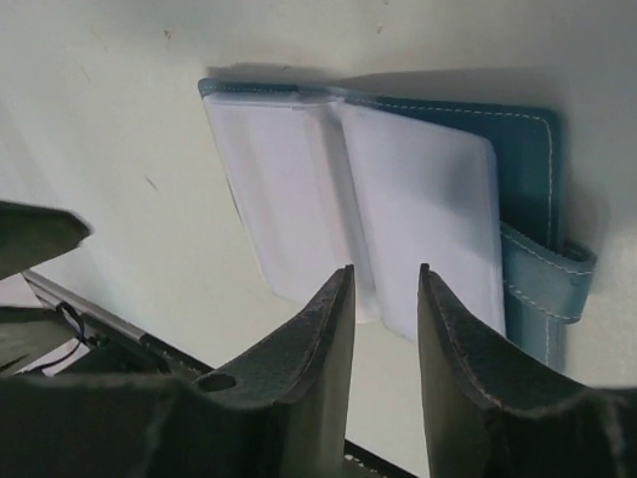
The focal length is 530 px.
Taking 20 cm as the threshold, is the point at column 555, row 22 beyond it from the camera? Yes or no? No.
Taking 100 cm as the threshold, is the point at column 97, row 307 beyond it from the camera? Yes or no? No.
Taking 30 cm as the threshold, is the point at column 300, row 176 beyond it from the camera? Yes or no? No.
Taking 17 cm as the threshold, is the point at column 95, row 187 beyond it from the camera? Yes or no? Yes.
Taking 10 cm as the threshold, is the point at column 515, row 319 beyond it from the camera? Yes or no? Yes.
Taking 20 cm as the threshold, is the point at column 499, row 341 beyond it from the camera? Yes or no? No.
